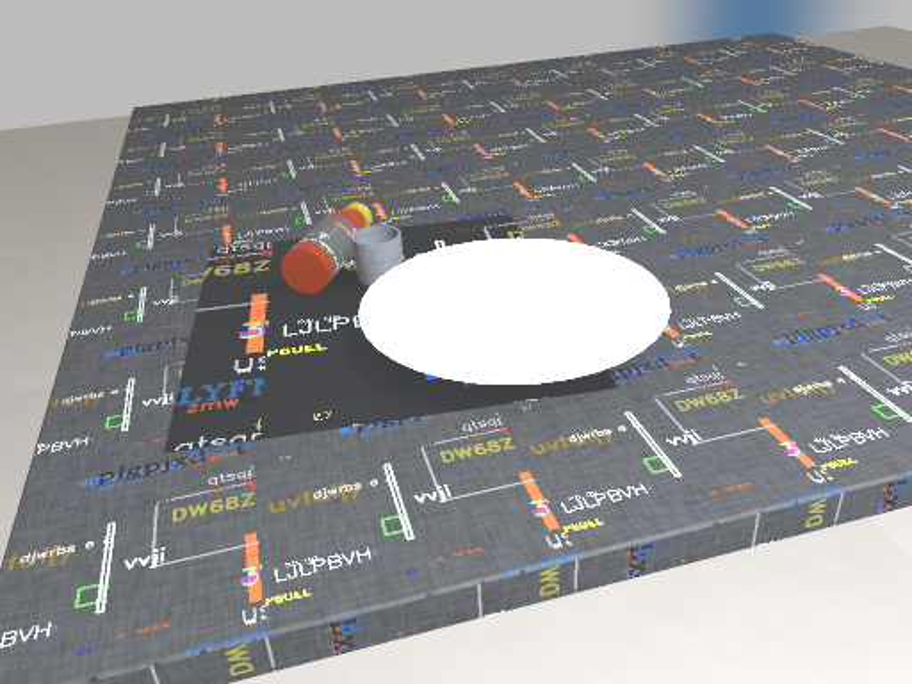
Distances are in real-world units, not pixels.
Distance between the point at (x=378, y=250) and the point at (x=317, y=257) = 52 mm
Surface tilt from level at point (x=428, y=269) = 22 deg
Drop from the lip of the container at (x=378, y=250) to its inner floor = 38 mm
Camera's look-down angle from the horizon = 30 deg
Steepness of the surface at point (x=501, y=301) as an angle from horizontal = 0 deg
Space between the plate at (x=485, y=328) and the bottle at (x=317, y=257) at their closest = 48 mm
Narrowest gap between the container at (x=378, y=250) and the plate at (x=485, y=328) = 9 mm
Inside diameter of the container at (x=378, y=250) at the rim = 39 mm
